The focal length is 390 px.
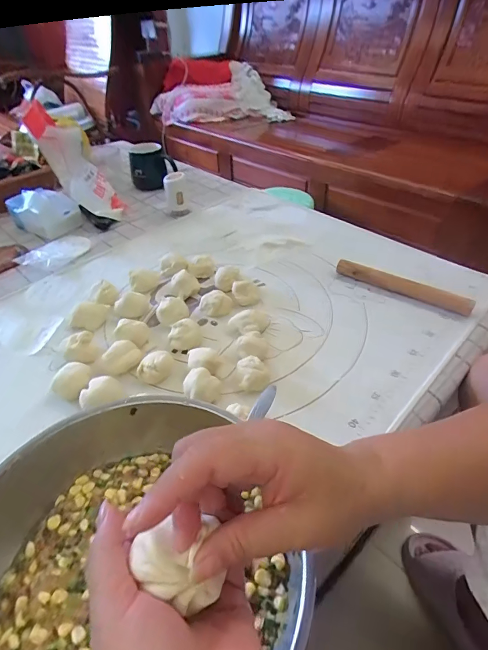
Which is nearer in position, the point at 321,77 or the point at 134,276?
the point at 134,276

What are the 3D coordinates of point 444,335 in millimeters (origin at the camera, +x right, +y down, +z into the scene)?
(278, 15, 541)

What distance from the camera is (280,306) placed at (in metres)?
0.608

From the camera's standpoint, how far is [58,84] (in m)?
2.218

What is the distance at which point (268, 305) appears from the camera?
1.974 ft

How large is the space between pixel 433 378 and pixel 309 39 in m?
2.148

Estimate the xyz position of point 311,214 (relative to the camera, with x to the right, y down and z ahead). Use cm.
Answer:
(15.0, -24.5, 86.4)

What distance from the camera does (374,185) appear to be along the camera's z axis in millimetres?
1382

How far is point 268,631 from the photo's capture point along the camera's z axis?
26.8 cm

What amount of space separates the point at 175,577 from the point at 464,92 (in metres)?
1.861

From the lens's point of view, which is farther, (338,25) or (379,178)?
(338,25)

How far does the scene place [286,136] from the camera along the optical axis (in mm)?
2041

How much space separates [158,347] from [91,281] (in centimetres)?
20.4

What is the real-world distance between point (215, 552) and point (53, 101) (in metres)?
2.789

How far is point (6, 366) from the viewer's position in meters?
0.530

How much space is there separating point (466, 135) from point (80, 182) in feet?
5.555

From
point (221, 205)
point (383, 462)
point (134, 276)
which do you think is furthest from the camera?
point (221, 205)

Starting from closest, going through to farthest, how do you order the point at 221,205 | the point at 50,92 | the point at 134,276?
the point at 134,276, the point at 221,205, the point at 50,92

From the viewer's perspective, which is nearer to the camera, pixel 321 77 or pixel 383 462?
pixel 383 462

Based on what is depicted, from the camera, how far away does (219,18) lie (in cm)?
218.9

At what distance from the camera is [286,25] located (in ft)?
7.099

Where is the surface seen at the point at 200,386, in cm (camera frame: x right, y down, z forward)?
(-5.0, 7.1, 45.2)

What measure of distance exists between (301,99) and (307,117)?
0.135m
